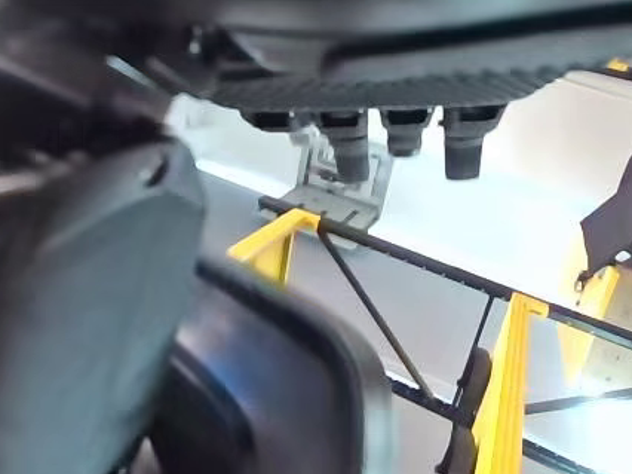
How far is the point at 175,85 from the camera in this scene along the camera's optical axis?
0.209 ft

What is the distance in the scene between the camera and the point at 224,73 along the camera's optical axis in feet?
0.22

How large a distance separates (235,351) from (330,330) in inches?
0.79

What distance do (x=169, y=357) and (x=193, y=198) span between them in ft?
0.10

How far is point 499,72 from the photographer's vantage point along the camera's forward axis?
0.07 metres

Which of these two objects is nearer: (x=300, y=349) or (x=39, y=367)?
(x=39, y=367)

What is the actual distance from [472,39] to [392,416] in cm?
6.6

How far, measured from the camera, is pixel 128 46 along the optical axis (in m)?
0.06

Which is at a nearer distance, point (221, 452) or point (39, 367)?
point (39, 367)

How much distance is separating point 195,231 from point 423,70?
0.140 feet

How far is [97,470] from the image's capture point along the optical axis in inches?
2.94

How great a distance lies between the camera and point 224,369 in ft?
0.30

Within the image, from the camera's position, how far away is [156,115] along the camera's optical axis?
0.204ft

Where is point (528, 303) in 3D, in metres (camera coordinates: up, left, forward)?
(-0.172, -0.548, 1.152)

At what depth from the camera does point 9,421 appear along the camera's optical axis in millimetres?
56

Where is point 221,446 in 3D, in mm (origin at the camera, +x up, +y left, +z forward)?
(-40, 18, 89)

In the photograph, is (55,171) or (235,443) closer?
(55,171)

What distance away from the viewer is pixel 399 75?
0.221 feet

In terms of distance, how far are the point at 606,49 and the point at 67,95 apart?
7.0 cm

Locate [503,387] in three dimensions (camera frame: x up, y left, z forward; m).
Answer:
(-0.285, -0.358, 0.866)
